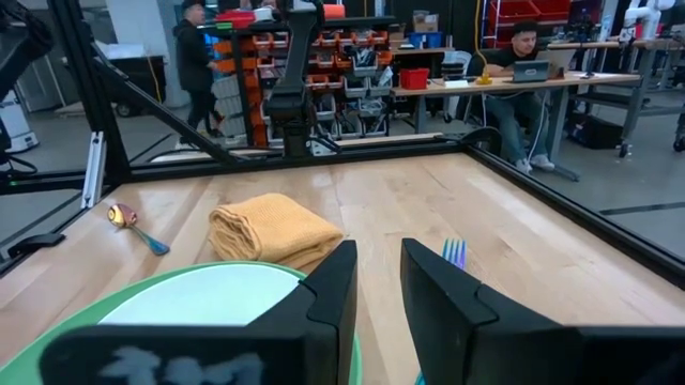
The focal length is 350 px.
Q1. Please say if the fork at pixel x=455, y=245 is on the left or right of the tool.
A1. That's right.

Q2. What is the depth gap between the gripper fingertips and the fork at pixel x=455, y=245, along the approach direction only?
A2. Still 24.9 centimetres.

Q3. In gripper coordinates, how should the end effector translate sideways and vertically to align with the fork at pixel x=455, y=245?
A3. It's 11.4 centimetres right and 13.7 centimetres down in the gripper's frame.

